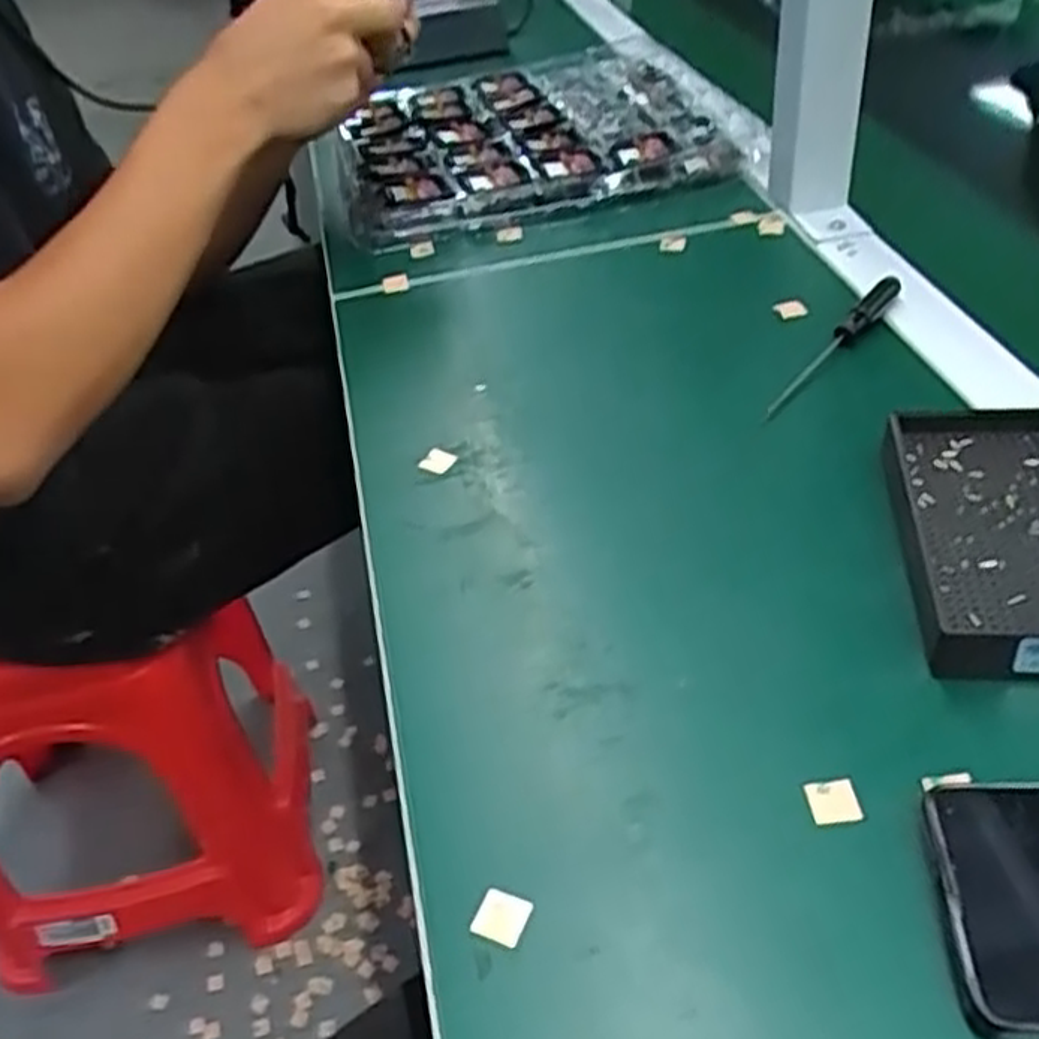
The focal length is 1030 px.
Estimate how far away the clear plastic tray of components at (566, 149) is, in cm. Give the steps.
Edge pixels: (341, 190), (713, 114)
Real size across the view ≈ 29.3 cm
Size in pixels = √((713 - 341)² + (190 - 114)²) = 380 px
Depth = focal length · real size / size in pixels = 1030 · 29.3 / 380 = 79.4 cm
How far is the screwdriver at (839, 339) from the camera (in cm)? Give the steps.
Edge pixels: (765, 416), (900, 281)
Real size across the view ≈ 10.0 cm
Size in pixels = √((900 - 765)² + (416 - 281)²) = 191 px
Depth = focal length · real size / size in pixels = 1030 · 10.0 / 191 = 53.9 cm
